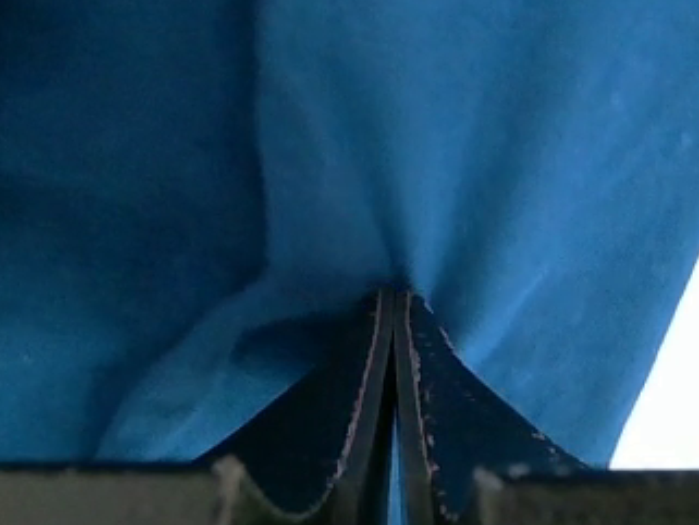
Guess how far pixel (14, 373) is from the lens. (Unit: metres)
0.134

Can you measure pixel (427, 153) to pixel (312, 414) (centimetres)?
5.6

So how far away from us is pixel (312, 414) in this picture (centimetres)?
9.2

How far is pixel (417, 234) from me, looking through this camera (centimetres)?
14.0

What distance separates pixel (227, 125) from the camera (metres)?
0.125

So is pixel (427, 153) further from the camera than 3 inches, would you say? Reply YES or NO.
YES.

